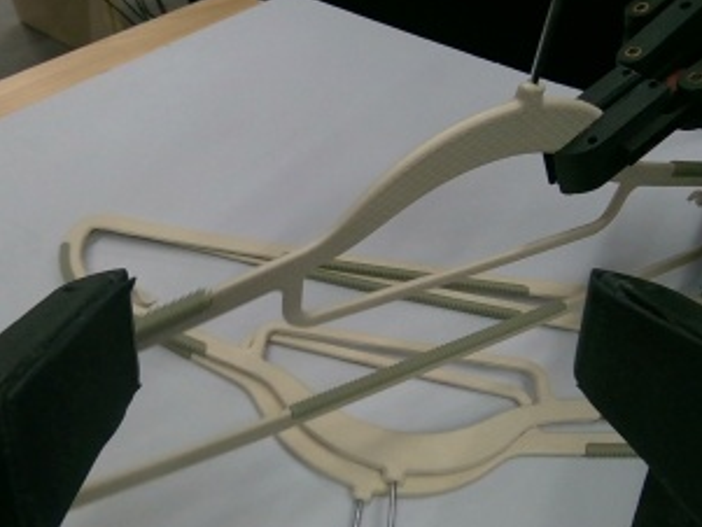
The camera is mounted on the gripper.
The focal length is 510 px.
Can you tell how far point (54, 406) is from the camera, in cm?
I'd say 6.5 cm.

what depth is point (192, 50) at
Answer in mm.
The camera is 486 mm from point (192, 50).

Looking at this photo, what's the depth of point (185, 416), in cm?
About 24.1 cm.

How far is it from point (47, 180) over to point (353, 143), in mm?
Roughly 231 mm.

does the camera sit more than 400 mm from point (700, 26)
No

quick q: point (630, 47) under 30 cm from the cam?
Yes

